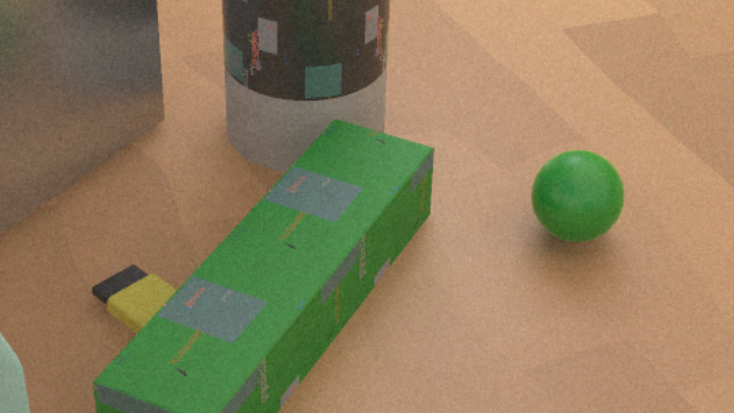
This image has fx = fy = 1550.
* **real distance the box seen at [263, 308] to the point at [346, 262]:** 5 centimetres
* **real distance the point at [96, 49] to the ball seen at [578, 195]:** 22 centimetres
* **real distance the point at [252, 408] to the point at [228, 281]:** 6 centimetres
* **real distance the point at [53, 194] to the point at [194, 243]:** 7 centimetres
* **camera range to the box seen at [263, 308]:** 58 centimetres
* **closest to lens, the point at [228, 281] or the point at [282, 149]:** The point at [228, 281]
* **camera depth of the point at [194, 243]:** 67 centimetres
